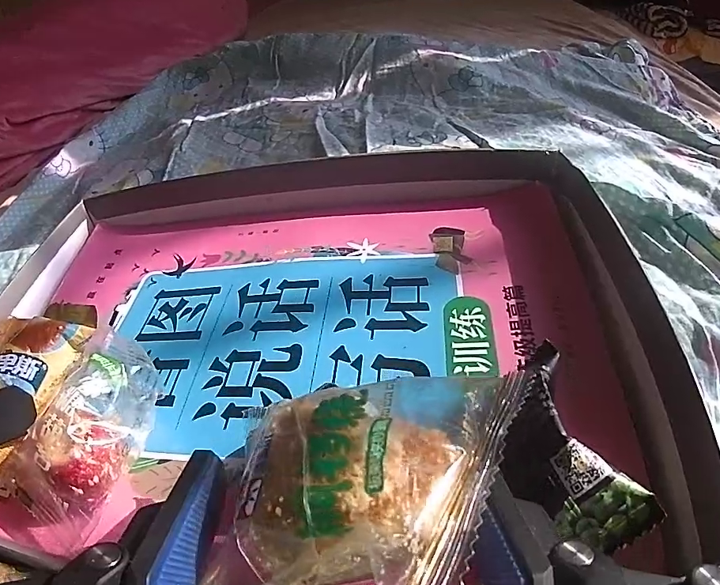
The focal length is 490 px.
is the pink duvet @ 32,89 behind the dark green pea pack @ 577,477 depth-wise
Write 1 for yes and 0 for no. 1
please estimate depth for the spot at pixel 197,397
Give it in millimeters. It's roughly 181 mm from the lens.
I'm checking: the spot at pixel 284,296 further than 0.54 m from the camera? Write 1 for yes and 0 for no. 0
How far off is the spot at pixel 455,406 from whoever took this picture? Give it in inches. I'd say 3.8 in.
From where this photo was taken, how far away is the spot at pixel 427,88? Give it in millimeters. About 460 mm from the camera.
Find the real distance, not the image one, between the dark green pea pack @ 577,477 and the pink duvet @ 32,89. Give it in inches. Around 29.4 in.
